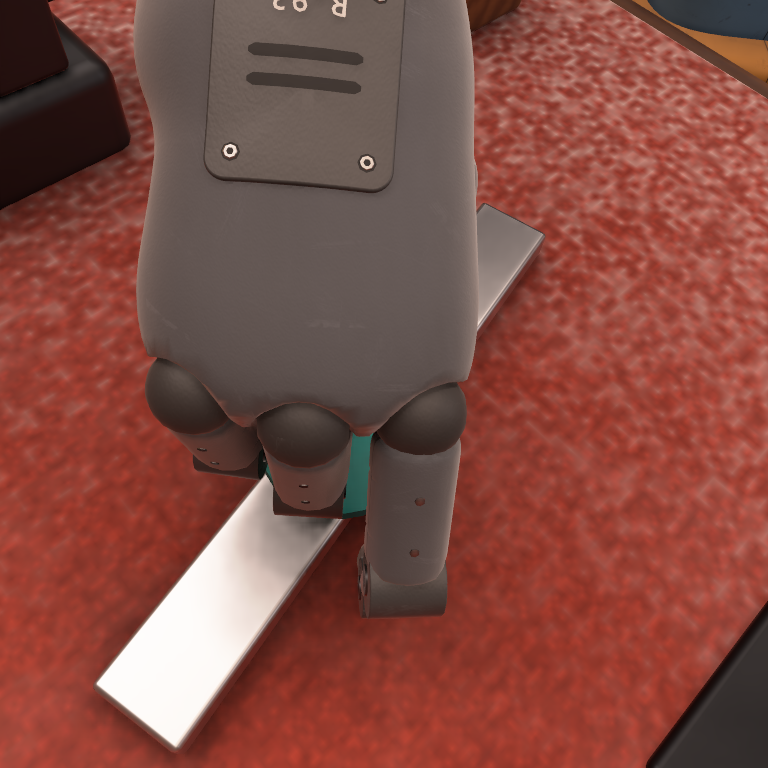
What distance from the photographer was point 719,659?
21.1 centimetres

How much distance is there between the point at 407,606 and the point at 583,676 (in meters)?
0.083

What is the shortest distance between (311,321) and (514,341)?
15.3 centimetres

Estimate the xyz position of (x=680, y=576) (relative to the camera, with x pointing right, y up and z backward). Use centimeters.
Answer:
(9.6, -6.2, -22.3)

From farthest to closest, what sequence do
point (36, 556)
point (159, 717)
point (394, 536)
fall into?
1. point (36, 556)
2. point (159, 717)
3. point (394, 536)

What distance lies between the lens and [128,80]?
1.046 ft

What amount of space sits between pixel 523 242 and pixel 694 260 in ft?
0.257

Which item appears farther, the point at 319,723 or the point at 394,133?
the point at 319,723

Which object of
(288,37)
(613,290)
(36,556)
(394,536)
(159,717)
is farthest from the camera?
(613,290)

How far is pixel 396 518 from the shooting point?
0.469 feet

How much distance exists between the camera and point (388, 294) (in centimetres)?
12.5

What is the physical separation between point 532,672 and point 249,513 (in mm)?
97

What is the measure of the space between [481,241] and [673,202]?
0.101 metres

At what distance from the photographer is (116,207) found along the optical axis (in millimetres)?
280

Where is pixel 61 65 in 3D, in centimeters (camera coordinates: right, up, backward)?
(-12.0, 11.8, -25.7)

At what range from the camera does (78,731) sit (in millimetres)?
188

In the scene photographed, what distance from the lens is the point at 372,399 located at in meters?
0.128

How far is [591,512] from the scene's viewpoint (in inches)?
9.12

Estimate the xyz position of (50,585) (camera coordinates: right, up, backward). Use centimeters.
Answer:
(-9.9, -6.0, -20.6)

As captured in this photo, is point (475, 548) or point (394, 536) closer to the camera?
point (394, 536)

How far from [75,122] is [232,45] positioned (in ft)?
0.595

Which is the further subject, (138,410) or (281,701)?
(138,410)

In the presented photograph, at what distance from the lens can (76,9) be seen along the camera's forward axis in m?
0.341
